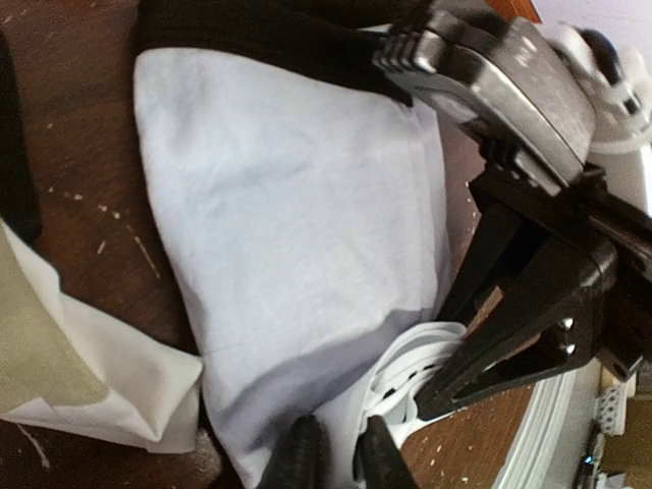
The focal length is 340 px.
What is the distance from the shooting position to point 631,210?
7.9 centimetres

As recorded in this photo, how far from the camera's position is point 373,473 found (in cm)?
6.1

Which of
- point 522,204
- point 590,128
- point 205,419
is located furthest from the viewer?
point 522,204

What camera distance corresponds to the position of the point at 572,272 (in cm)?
8.2

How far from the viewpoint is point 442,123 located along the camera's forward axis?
0.186 metres

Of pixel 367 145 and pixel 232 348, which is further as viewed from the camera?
pixel 367 145

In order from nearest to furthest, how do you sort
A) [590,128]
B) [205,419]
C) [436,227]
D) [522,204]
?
1. [590,128]
2. [205,419]
3. [522,204]
4. [436,227]

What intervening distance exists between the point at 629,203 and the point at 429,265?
0.252ft

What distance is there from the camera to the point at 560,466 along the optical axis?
1.104 feet

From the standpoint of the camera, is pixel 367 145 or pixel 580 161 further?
pixel 367 145

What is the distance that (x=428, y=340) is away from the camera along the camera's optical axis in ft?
0.361

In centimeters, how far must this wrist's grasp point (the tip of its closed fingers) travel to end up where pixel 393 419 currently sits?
2.4

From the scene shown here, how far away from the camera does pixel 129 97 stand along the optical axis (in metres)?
0.078

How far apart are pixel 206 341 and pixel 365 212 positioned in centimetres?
6.7

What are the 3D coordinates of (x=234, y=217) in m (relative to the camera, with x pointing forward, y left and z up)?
(0.091, 0.028, 0.010)

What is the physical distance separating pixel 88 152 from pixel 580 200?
14.7 centimetres

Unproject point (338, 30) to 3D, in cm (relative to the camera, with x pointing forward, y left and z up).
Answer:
(10.7, -0.1, 8.2)

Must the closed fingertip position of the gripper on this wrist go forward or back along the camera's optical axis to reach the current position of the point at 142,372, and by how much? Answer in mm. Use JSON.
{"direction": "back", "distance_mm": 28}

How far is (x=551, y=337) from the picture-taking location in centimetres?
11.0

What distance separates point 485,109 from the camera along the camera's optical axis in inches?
2.28

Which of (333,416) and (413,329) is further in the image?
(413,329)

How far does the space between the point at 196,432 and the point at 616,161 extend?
143mm

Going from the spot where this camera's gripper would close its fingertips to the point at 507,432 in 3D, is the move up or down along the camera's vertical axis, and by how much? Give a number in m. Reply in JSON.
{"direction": "down", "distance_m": 0.082}

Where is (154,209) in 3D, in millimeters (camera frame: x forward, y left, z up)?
(78, 46, 11)

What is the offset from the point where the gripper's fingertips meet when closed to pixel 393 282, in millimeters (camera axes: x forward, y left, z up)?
(26, -20, 42)

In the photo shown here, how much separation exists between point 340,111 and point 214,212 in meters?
0.058

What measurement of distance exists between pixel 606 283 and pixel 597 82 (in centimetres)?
5.9
